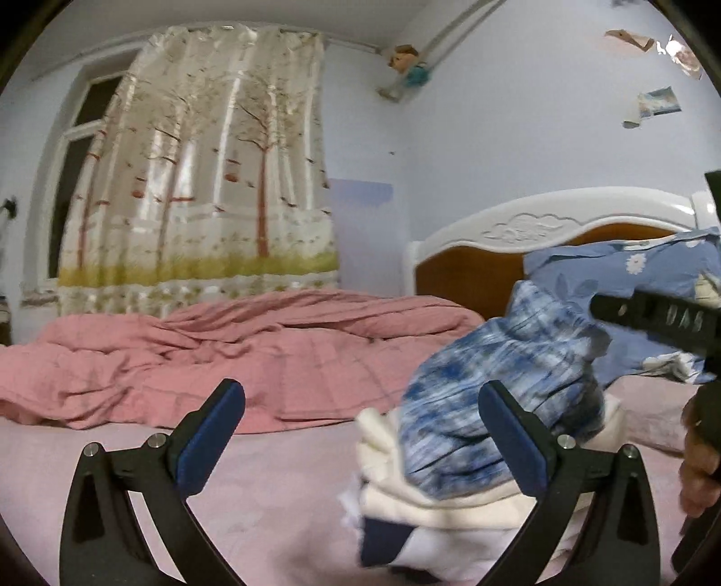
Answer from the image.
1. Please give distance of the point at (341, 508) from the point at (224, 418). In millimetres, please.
around 294 millimetres
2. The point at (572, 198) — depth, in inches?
around 25.4 inches
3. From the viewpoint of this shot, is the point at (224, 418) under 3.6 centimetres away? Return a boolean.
false
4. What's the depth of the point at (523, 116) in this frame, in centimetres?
around 75.7 centimetres
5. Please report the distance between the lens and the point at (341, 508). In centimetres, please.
around 28.0 centimetres
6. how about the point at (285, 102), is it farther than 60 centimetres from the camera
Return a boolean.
true
